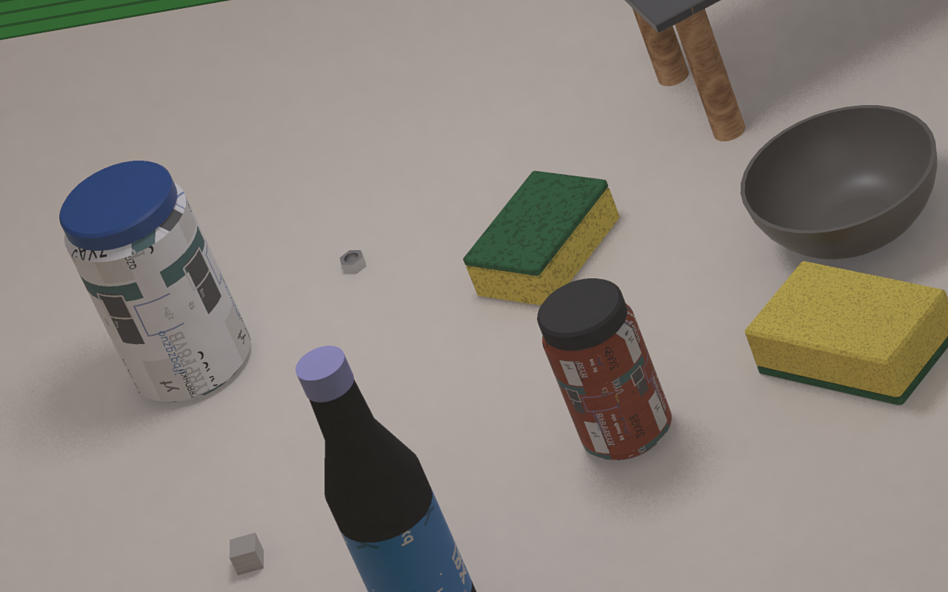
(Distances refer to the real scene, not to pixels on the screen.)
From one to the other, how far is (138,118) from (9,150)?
0.348ft

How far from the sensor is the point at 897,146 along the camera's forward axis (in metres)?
2.501

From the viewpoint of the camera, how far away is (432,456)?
96.29 inches

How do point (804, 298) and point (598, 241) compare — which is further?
point (598, 241)

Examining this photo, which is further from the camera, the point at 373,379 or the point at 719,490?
the point at 373,379

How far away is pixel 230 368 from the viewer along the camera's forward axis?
2.572m

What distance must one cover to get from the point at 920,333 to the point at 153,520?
1.728ft

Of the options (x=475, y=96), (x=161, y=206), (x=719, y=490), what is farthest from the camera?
(x=475, y=96)

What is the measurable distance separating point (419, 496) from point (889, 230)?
400 mm

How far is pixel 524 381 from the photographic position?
2476mm

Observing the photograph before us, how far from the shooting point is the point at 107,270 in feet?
8.215

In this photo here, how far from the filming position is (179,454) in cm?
253.4

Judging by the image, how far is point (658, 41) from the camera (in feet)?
8.732

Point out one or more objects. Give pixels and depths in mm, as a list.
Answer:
- jar (603, 369): 2330 mm
- block (246, 553): 2405 mm

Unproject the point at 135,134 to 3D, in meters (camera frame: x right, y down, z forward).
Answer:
(-0.258, -0.123, 2.862)

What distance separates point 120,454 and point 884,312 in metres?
0.545

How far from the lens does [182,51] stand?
293.3 cm

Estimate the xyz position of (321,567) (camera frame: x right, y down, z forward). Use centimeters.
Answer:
(-9.7, 17.3, 239.5)
